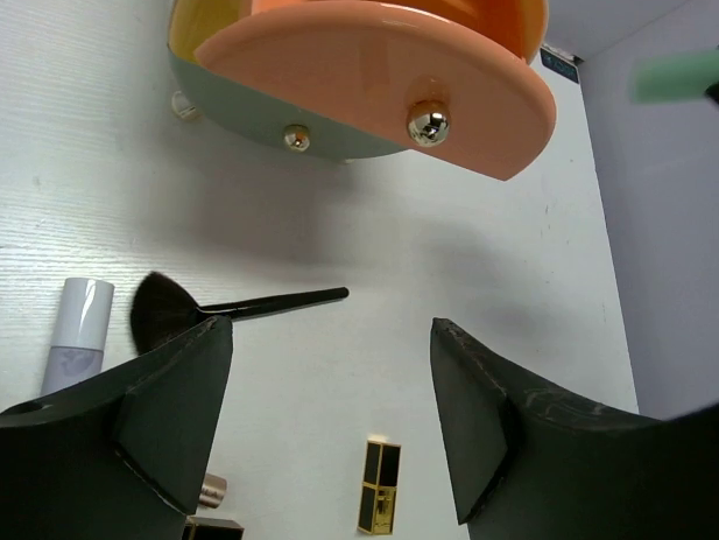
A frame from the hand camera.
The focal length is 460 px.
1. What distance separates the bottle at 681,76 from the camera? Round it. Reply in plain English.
Maybe 12 in.
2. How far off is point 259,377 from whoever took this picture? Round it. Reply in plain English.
The depth is 15 in.
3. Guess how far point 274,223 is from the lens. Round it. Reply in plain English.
Looks like 16 in.
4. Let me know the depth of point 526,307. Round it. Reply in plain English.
23 in from the camera.
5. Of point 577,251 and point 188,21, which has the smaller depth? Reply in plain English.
point 188,21
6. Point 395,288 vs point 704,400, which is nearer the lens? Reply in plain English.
Point 395,288.
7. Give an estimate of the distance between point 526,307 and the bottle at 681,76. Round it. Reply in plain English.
I'd say 13 in.
